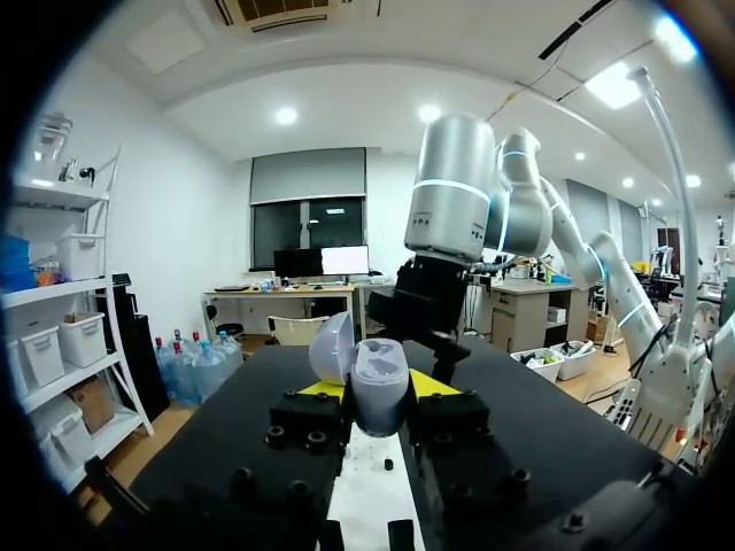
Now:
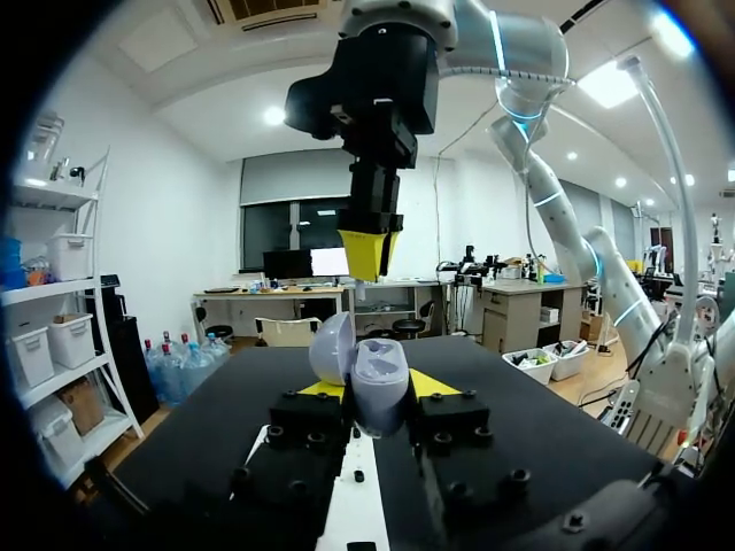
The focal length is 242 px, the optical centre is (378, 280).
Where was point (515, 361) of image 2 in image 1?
[522, 360]
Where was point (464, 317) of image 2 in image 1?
[473, 316]
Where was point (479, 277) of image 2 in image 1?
[488, 276]
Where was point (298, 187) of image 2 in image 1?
[307, 186]
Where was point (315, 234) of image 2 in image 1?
[324, 233]
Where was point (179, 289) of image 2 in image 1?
[190, 288]
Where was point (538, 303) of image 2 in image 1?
[545, 303]
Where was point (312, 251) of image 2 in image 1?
[323, 250]
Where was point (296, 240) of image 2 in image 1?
[306, 239]
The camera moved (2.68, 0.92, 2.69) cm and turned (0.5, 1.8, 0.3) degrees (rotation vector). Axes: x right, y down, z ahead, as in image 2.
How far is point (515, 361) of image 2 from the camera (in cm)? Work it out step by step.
Match in image 1: (522, 360)
Lens distortion: too large to triangulate
Depth ≈ 148.3 cm
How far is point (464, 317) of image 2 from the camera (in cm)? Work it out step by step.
Match in image 1: (473, 316)
Lens distortion: small
Corrected for the turn = (473, 316) rotated by (-0.5, -1.8, -0.3) degrees = (465, 317)
Disparity in x = 465 - 464 = 1 px, too small to triangulate
Depth ≈ 253.5 cm
